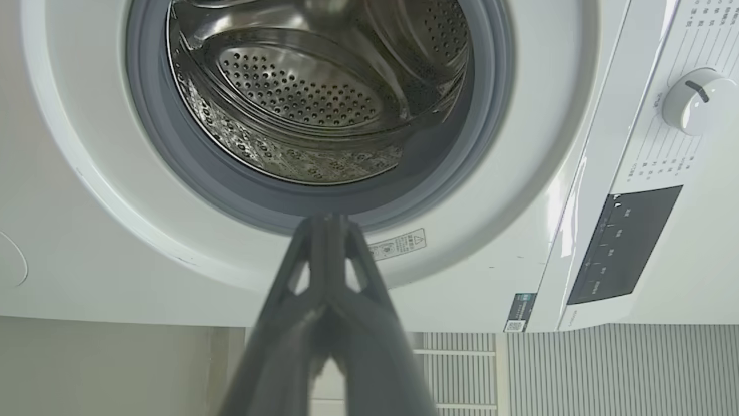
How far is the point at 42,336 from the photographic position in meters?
0.783

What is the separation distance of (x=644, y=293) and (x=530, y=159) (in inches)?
10.95

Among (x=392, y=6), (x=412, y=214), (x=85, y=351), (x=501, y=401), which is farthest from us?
(x=501, y=401)

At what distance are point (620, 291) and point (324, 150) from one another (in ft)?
1.265

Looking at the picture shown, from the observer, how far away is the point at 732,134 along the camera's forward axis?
499mm

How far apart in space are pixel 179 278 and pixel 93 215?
117 mm

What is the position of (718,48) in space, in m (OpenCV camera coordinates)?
(0.297, -0.136, 0.432)

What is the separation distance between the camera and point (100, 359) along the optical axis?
0.971 metres

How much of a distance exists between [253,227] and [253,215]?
1.7cm

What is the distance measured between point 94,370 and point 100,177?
0.644 m

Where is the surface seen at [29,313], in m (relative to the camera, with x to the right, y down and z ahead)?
(-0.432, 0.134, 0.593)

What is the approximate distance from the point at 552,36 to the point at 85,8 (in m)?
0.395

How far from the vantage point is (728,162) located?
0.521 m

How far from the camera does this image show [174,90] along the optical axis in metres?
0.461

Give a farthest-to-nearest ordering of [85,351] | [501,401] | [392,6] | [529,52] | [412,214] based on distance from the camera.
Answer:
[501,401] → [85,351] → [392,6] → [412,214] → [529,52]

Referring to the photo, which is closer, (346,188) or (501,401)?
(346,188)

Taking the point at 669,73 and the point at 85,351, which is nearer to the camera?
the point at 669,73

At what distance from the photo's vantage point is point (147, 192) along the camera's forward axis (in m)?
0.504

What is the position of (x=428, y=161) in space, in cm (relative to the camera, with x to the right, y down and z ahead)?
(5.8, -4.7, 51.0)

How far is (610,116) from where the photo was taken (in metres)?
0.457

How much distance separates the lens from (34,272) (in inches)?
21.59

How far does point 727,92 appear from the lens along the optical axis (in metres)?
0.447
